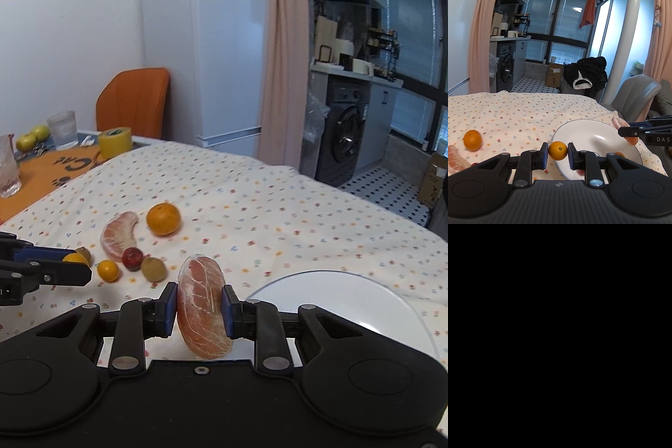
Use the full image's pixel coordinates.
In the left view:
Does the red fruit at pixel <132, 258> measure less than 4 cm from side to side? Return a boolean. True
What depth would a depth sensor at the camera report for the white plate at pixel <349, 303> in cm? 21 cm
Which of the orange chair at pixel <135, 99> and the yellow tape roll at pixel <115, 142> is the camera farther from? The orange chair
